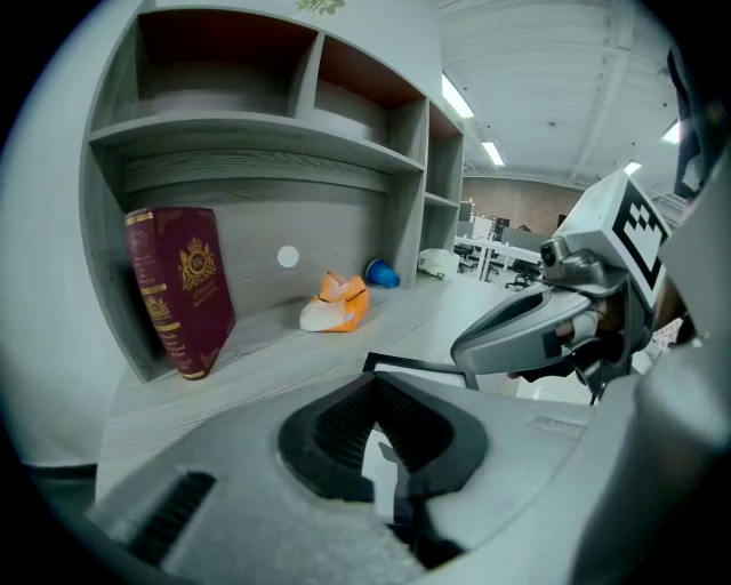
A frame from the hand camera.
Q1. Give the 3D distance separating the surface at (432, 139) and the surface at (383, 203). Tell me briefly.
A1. About 14.8 in, straight-line.

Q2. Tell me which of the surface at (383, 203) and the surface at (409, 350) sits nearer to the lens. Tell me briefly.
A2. It looks like the surface at (409, 350) is nearer.

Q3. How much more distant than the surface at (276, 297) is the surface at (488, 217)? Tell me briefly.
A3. 68.4 in more distance.

